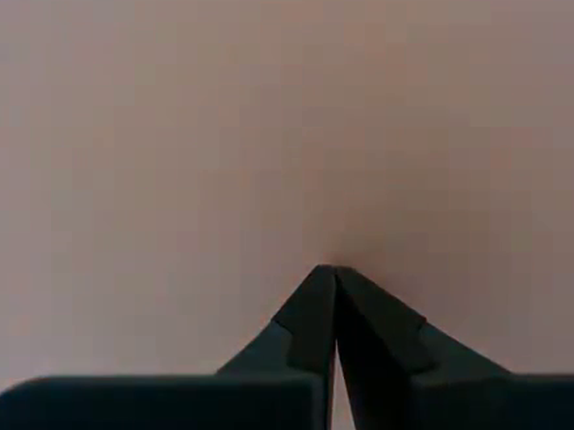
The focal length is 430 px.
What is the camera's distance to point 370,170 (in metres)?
0.104

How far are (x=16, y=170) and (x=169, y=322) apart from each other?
0.069 metres

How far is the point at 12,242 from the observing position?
0.457 feet

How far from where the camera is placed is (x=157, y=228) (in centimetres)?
12.3

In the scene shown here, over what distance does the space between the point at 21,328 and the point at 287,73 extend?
0.120m

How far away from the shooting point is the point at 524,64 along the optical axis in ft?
0.302

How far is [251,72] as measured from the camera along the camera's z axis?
0.110m

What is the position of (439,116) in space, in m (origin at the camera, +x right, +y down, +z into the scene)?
(0.036, -0.023, 0.098)

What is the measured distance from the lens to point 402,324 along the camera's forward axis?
0.071 m

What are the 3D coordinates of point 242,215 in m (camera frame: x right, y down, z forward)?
(-0.012, 0.000, 0.115)

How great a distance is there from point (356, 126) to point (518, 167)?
3.8cm

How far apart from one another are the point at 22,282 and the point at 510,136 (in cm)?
15.0

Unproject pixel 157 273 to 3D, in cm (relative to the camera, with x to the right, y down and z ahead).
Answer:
(-3.8, 1.7, 12.5)

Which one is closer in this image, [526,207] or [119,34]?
[526,207]

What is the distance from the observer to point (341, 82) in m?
0.104

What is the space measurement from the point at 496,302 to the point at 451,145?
0.127ft

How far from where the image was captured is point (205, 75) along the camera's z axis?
0.114 meters

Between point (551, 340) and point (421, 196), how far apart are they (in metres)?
0.045

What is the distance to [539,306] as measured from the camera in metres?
0.097

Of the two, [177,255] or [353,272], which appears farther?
[177,255]

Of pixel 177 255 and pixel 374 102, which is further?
pixel 177 255
